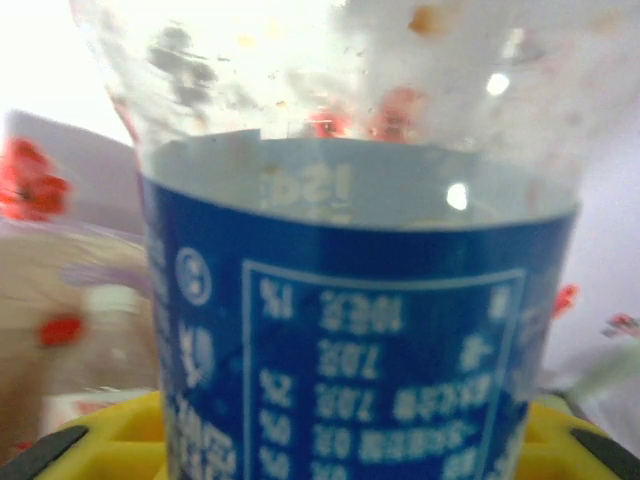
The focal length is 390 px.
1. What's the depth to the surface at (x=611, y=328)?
71 centimeters
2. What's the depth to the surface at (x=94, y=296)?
28 centimeters
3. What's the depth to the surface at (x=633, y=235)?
55 centimeters
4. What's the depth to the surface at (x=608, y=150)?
46 centimeters
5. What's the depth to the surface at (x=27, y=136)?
33 centimeters
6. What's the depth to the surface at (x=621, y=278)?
62 centimeters
